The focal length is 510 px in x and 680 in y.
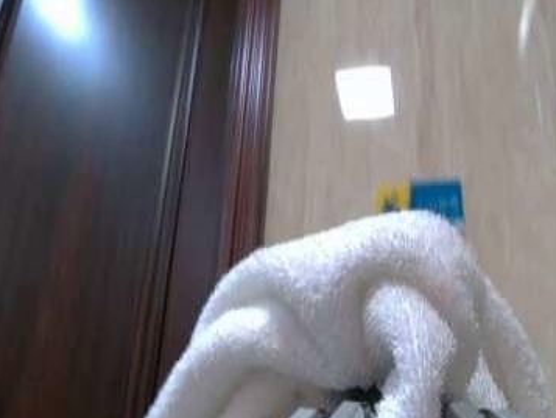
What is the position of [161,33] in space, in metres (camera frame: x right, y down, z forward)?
(-0.160, -0.186, 0.766)

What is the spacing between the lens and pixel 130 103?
0.748 meters

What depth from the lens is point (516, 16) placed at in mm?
527

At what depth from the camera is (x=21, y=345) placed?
67.5cm

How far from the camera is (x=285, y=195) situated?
543 mm

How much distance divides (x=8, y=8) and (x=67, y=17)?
91 mm

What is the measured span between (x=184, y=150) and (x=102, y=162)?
11.5cm

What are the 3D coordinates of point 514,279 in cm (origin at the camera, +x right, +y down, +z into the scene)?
(22.3, 5.0, 44.2)

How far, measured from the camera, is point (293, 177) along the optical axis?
1.795 feet

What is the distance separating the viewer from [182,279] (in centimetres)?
64.0

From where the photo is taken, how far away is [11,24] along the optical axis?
0.833 m

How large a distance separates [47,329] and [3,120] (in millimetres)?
258

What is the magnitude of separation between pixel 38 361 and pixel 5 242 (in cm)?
14.1

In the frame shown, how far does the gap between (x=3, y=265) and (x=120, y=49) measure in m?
0.267

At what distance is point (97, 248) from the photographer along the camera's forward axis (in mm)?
689

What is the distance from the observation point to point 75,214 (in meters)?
0.713

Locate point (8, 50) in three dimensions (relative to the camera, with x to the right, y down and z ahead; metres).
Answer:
(-0.385, -0.172, 0.824)
